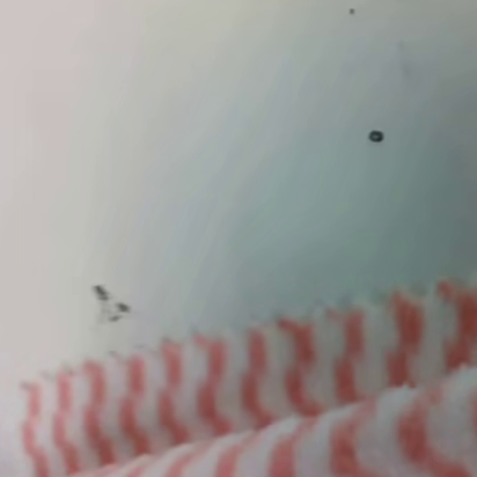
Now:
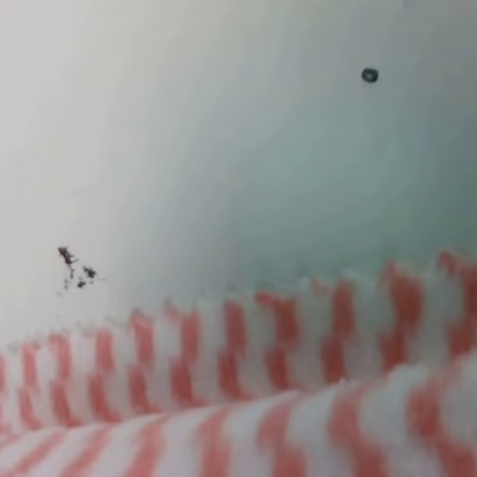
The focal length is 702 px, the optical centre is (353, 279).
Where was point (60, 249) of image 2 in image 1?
[96, 287]
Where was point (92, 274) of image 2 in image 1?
[126, 309]
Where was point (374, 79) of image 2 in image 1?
[380, 139]
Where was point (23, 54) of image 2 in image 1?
[66, 116]
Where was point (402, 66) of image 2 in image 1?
[402, 127]
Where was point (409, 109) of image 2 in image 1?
[408, 162]
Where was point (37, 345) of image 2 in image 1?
[73, 374]
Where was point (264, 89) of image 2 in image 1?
[283, 146]
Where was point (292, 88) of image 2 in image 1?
[307, 145]
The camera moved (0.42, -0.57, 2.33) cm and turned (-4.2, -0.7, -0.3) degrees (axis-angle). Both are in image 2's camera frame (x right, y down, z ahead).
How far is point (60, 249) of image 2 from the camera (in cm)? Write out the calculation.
Match in image 1: (96, 287)
Lens distortion: small
Corrected for the turn = (96, 287) rotated by (4.2, 0.7, 0.3) degrees = (105, 234)
Parallax in x = 105 − 60 = 45 px
Pixels from centre = 105 − 353 = -248 px
Depth = (focal length × move right − pixels from centre × move ahead) ÷ parallax = (702 × 0.42 − (-248) × 2.33) ÷ 45 = (294.84 − (-577.84)) ÷ 45 = 872.68 ÷ 45 = 19.4 cm
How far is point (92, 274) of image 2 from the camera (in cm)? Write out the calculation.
Match in image 1: (126, 309)
Lens distortion: small
Corrected for the turn = (126, 309) rotated by (4.2, 0.7, 0.3) degrees = (136, 256)
Parallax in x = 136 − 92 = 44 px
Pixels from centre = 136 − 353 = -217 px
Depth = (focal length × move right − pixels from centre × move ahead) ÷ parallax = (702 × 0.42 − (-217) × 2.33) ÷ 44 = (294.84 − (-505.61)) ÷ 44 = 800.45 ÷ 44 = 18.2 cm
